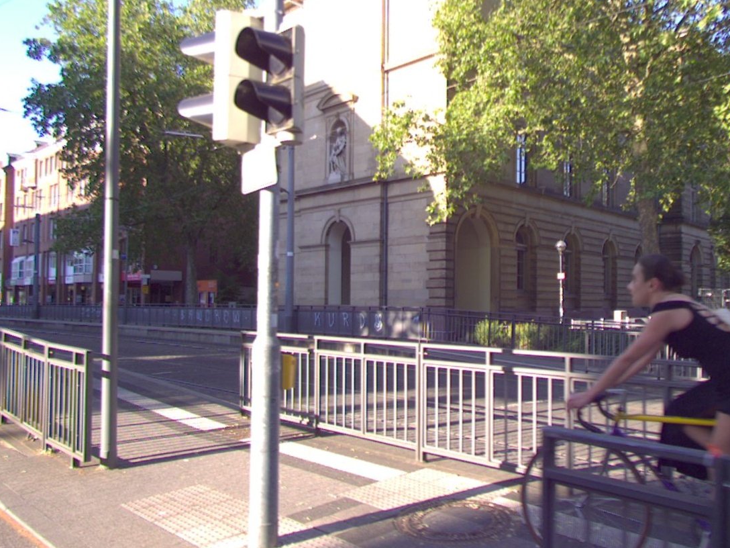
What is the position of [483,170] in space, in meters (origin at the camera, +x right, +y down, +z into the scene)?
(3.45, -2.90, 19.17)

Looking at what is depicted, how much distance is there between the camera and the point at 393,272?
89.7 ft

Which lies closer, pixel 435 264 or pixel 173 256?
pixel 435 264

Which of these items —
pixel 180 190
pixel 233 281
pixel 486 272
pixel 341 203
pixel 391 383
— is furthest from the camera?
pixel 233 281

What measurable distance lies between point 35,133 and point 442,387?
3169cm

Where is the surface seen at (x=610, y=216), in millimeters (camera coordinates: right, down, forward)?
(13159, -2986, 34821)

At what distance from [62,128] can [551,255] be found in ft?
94.4

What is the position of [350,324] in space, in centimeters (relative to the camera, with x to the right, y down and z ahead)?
(-40, 147, 2007)

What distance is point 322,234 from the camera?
100ft

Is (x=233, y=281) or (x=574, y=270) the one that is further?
(x=233, y=281)

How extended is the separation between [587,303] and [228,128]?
3129cm

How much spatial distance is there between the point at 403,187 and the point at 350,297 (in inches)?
358

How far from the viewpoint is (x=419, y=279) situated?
26.1 meters

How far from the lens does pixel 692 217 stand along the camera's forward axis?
4083cm

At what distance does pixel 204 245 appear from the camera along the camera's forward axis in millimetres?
49048

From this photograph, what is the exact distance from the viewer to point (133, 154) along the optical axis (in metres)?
42.0

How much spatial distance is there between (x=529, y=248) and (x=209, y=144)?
62.2 feet

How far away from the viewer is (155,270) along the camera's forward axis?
2149 inches

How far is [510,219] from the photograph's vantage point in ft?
92.1

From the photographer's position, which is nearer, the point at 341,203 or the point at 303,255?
the point at 341,203

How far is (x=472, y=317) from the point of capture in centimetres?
1650

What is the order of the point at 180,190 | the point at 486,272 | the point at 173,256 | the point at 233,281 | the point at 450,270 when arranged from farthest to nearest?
the point at 233,281
the point at 173,256
the point at 180,190
the point at 486,272
the point at 450,270

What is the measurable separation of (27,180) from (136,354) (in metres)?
65.4
